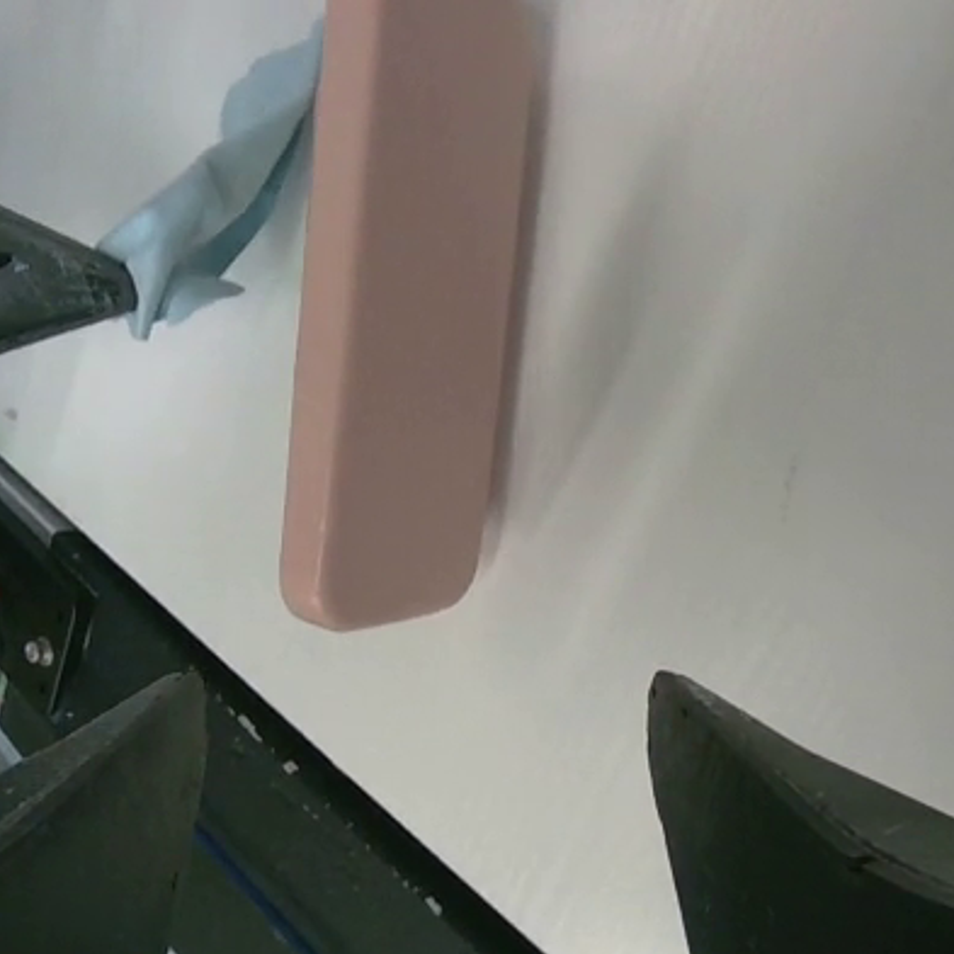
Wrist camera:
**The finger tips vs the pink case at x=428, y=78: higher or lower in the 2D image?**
Lower.

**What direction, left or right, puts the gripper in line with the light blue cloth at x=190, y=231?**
left

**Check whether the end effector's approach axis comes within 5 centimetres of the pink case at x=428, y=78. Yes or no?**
Yes.

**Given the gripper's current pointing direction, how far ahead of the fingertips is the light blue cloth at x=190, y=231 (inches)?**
7.1

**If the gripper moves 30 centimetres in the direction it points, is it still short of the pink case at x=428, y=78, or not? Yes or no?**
No.

